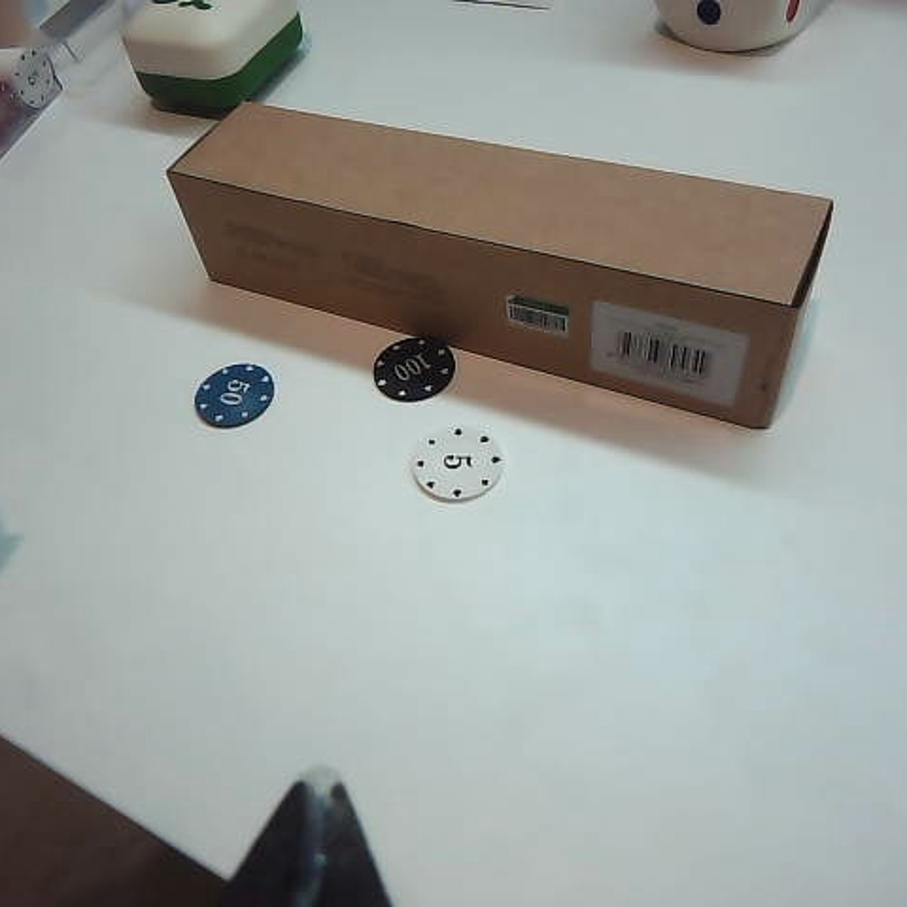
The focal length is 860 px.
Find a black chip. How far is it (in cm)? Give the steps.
Position in the image: (414, 369)
Edge pixels: (375, 370), (454, 370)
Size in the image = 454 − 375 = 79 px
Physical size ≈ 3.8 cm
Depth = focal length × physical size ÷ size in the image = 860 × 3.8 ÷ 79 = 41.4 cm
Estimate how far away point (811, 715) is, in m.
0.282
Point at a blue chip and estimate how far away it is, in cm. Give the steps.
Position in the image: (239, 392)
Edge pixels: (198, 414), (271, 377)
Size in the image = √((271 − 198)² + (414 − 377)²) = 82 px
Physical size ≈ 3.9 cm
Depth = focal length × physical size ÷ size in the image = 860 × 3.9 ÷ 82 = 40.9 cm
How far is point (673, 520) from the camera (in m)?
0.334
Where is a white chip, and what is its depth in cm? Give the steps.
Position in the image: (456, 463)
Edge pixels: (410, 463), (503, 463)
Size in the image = 503 − 410 = 93 px
Physical size ≈ 4.0 cm
Depth = focal length × physical size ÷ size in the image = 860 × 4.0 ÷ 93 = 37.0 cm
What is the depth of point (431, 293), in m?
0.388
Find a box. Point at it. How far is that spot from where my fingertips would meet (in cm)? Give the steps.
Where the fingertips would meet: pixel (317, 785), depth ≈ 9.6 cm
Box: pixel (654, 284), depth ≈ 32.5 cm
Forward = object depth − fingertip depth = 32.5 − 9.6 = 22.9 cm
Right of the fingertips ≈ 10.6 cm
Down from the fingertips ≈ -10.0 cm
Total distance = √(forward² + right² + down²) = √(22.9² + 10.6² + (-10.0)²) = 27.1 cm
